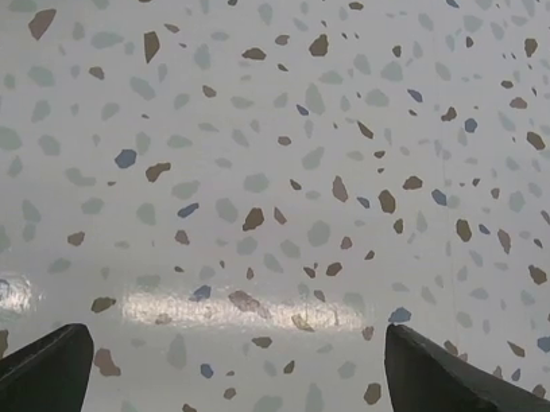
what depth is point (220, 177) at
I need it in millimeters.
Point (220, 177) has a depth from the camera of 371mm.
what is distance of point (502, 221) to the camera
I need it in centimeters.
The z-distance from the camera to point (502, 221) is 44.2cm.
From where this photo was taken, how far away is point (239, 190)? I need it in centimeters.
The camera sees point (239, 190) at a depth of 37.2cm.
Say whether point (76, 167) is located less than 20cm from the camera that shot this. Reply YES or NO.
NO
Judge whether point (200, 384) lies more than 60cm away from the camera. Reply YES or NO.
NO
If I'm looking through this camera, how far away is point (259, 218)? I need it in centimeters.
The camera is separated from point (259, 218) by 37.0cm.
